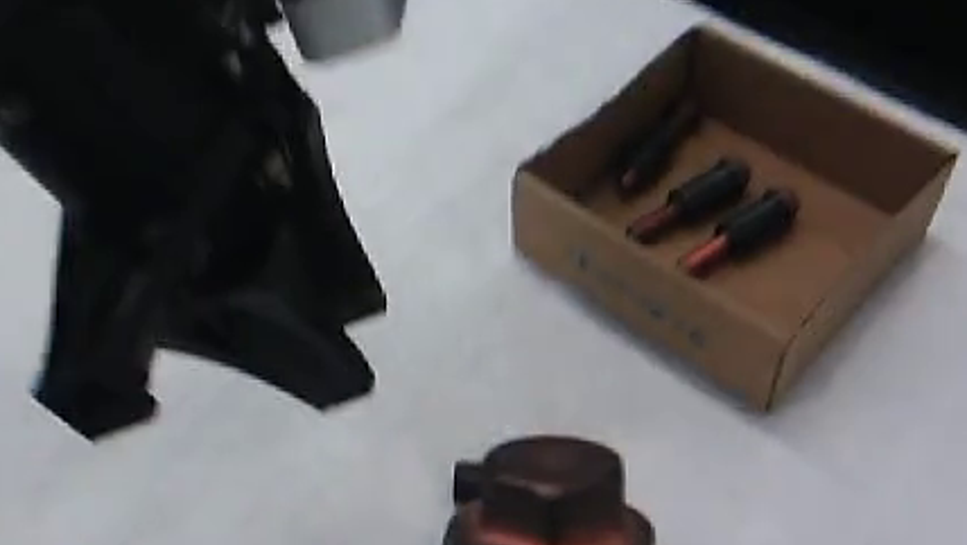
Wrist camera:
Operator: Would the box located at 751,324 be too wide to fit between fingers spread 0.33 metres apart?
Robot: no
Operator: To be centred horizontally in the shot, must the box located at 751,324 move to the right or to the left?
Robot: left
